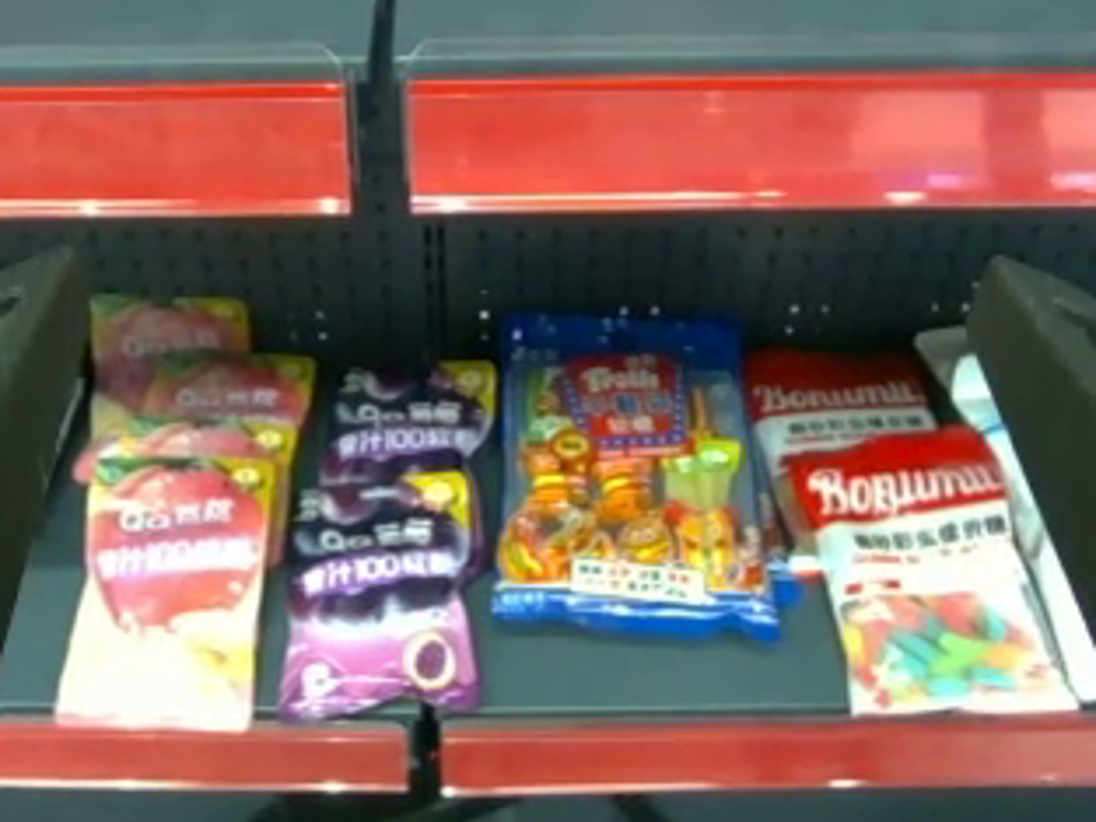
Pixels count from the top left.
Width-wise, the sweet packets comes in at 15.7 cm.
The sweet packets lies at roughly 70.7 cm from the camera.
